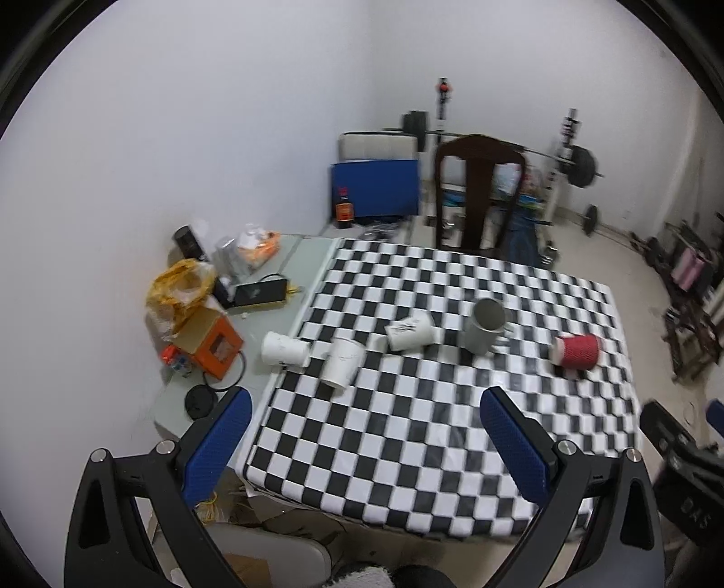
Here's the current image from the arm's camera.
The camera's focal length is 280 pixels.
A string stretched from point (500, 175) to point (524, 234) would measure 0.48m.
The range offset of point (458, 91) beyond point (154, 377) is 1.01m.
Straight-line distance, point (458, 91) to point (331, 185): 1.34m.
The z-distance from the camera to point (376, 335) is 0.60m.
